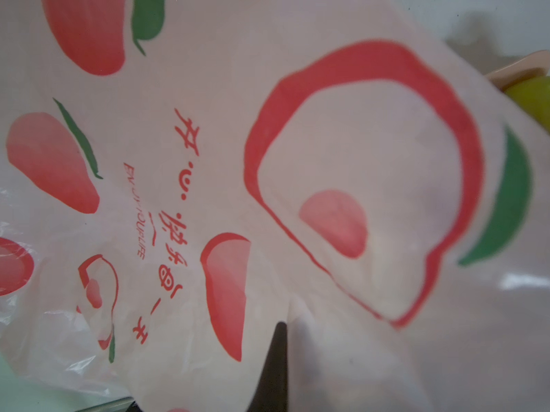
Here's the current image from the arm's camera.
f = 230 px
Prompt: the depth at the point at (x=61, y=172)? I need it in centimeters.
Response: 15.6 centimeters.

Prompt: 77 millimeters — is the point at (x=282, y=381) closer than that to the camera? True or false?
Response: True.

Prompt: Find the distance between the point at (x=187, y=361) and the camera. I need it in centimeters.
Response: 14.8 centimeters.

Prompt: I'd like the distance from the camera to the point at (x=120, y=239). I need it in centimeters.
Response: 17.1 centimeters.

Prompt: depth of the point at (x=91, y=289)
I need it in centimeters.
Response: 18.7 centimeters.

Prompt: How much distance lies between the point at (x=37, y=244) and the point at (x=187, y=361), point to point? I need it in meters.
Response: 0.149 meters.

